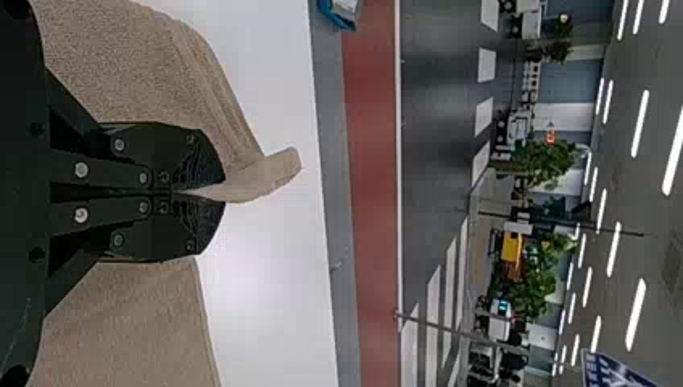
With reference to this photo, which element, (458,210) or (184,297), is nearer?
(184,297)

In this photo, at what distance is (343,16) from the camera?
1.860m

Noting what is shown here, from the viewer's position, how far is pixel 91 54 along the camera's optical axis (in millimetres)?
252

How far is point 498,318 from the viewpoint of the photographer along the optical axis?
271.81 inches

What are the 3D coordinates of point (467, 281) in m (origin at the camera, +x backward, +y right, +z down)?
(-6.735, 2.444, 1.731)

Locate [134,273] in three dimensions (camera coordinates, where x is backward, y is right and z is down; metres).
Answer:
(-0.288, -0.172, 0.068)

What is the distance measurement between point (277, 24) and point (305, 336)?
1.438 ft

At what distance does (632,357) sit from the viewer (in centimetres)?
543.7

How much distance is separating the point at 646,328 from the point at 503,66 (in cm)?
597.9

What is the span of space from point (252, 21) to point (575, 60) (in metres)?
13.910

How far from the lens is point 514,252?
8516mm

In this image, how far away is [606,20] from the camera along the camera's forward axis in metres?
10.519

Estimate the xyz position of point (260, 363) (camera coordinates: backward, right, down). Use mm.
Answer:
(-454, -107, 225)

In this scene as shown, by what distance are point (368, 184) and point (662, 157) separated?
17.252ft

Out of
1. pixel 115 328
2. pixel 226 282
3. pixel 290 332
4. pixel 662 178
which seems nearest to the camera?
pixel 115 328

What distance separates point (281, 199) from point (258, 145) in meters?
0.081

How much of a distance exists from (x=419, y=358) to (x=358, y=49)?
3.661 metres

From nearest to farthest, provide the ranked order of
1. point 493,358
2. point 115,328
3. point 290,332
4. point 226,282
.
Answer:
point 115,328
point 226,282
point 290,332
point 493,358

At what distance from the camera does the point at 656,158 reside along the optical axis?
556.9 centimetres

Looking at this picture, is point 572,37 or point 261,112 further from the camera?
point 572,37

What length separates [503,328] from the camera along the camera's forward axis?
7013 millimetres

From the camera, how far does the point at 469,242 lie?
21.103 ft

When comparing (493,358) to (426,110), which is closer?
(426,110)
